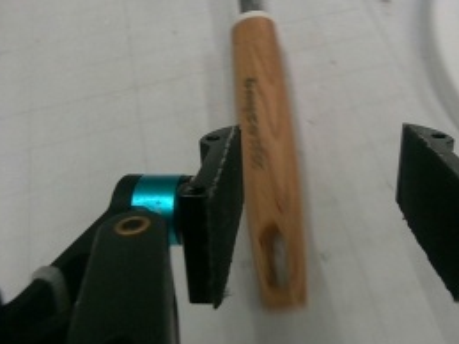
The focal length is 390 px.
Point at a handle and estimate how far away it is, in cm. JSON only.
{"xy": [264, 123], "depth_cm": 14.8}
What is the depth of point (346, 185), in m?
0.158
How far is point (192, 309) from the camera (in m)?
0.135
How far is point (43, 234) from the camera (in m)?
0.148
